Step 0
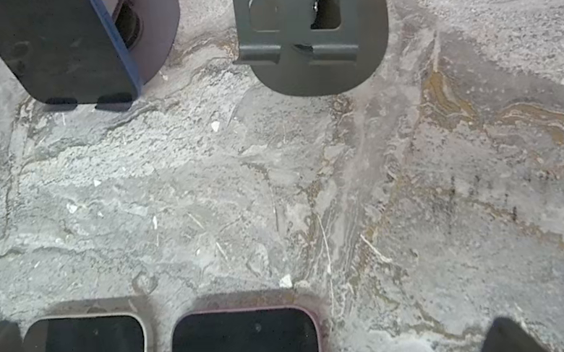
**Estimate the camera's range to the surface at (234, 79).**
about 28 centimeters

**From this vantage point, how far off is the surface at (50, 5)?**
about 21 centimeters

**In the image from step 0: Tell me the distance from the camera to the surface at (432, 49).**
about 26 centimeters

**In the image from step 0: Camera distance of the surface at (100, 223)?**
about 28 centimeters

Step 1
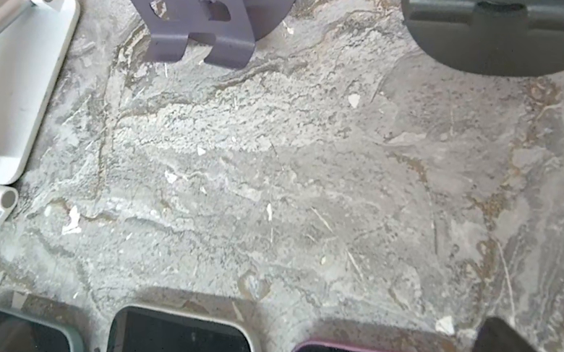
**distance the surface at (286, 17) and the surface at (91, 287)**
about 15 centimeters

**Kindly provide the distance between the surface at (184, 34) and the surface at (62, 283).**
about 13 centimeters

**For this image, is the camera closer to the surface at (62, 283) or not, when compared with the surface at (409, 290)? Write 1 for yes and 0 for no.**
0

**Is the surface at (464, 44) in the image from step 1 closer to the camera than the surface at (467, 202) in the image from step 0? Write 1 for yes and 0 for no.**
1

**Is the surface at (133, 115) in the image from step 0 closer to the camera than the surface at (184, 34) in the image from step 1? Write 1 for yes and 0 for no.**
0

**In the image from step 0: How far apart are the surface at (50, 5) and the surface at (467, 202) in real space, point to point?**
about 21 centimeters

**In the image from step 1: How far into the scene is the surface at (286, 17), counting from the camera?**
about 23 centimeters

